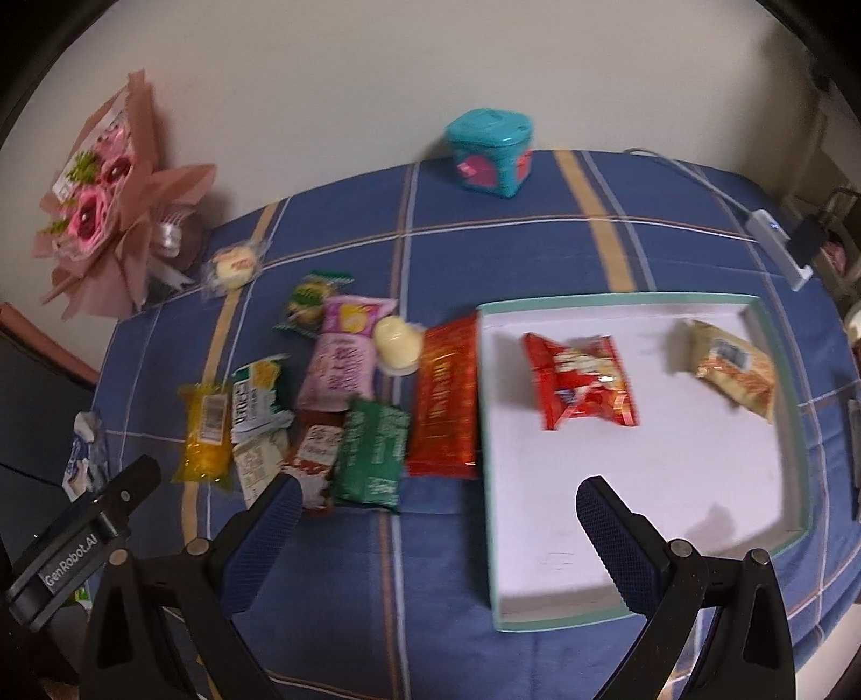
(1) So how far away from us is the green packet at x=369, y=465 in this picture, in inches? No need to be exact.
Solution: 8 inches
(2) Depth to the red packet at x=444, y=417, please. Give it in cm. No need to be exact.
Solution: 22 centimeters
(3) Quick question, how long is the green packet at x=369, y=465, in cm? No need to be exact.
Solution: 7 centimeters
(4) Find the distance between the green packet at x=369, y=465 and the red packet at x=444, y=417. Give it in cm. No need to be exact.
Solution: 6 centimeters
